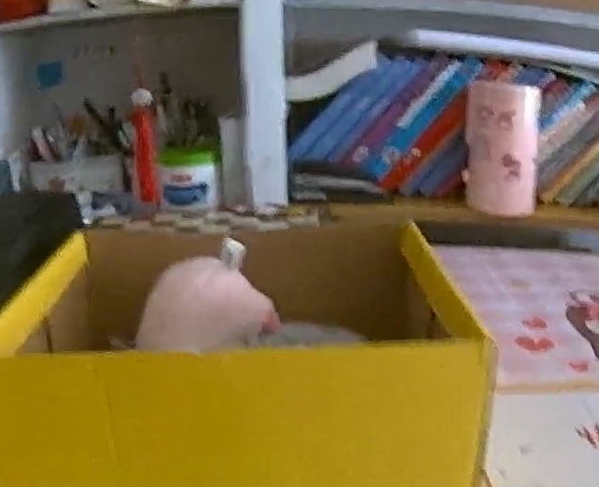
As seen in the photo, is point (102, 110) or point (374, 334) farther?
point (102, 110)

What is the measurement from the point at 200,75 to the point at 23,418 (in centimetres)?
85.0

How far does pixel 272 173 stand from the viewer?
2.726ft

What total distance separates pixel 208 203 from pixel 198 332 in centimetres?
52.4

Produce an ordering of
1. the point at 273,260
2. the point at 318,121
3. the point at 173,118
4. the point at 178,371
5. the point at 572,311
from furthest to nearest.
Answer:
1. the point at 173,118
2. the point at 318,121
3. the point at 572,311
4. the point at 273,260
5. the point at 178,371

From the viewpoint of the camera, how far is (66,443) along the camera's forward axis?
290 mm

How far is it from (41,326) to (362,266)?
0.721 feet

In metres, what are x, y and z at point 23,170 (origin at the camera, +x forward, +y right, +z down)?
(0.984, -0.407, -0.123)

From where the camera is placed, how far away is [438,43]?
0.831 m

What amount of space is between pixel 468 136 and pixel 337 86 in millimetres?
180

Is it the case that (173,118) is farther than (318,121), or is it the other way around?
(173,118)

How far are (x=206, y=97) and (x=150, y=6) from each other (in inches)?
11.22

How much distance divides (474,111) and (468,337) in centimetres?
56.8

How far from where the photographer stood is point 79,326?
0.457 m

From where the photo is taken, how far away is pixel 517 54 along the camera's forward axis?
847mm

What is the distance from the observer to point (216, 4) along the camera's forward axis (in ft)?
2.708

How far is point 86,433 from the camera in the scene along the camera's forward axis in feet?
0.947

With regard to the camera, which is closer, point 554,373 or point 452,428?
point 452,428

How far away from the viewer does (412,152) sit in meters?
0.895

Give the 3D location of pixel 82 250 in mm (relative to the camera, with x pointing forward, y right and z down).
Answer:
(472, -151, 1)

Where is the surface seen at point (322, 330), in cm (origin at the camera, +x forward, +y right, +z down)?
(49.0, 1.6, 6.1)

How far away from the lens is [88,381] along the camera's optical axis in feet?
0.923

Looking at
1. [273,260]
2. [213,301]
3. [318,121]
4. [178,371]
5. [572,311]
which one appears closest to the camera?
[178,371]
